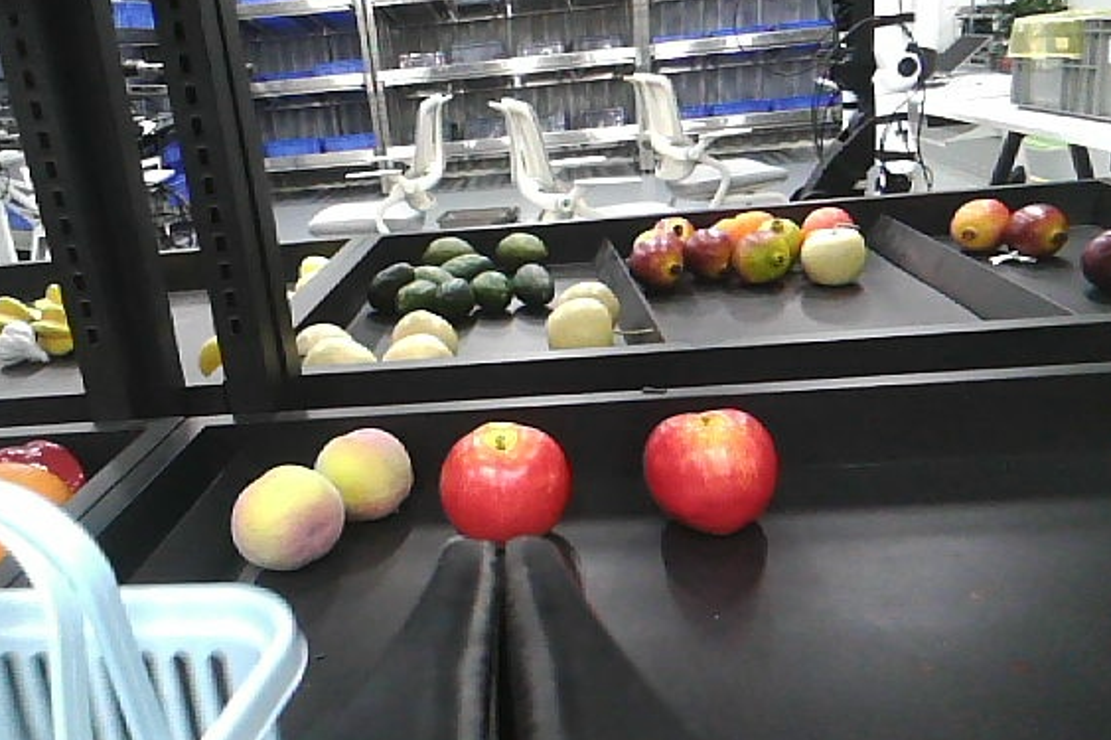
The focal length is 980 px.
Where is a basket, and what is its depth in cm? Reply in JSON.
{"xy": [64, 723], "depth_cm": 26.5}
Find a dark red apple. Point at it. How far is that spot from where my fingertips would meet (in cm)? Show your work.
Where the fingertips would meet: pixel (495, 612), depth: about 12.0 cm
Dark red apple: pixel (1038, 225), depth: about 133.0 cm
Ahead = object depth - fingertip depth = 133.0 - 12.0 = 121.0 cm
Right of the fingertips: about 73.4 cm
Down from the fingertips: about -22.4 cm
Distance = sqrt(ahead^2 + right^2 + down^2) = sqrt(121.0^2 + 73.4^2 + (-22.4)^2) = 143.3 cm
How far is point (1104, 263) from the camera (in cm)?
115.5
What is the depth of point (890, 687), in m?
0.55
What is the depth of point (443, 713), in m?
0.08
